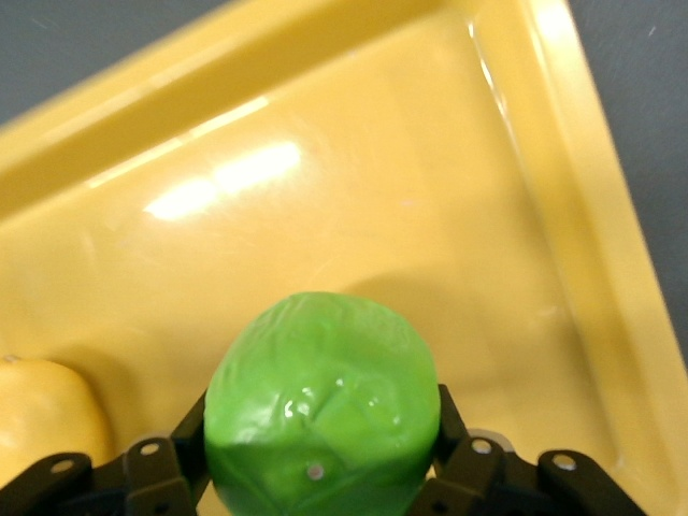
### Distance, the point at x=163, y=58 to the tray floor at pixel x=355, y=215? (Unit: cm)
Approx. 10 centimeters

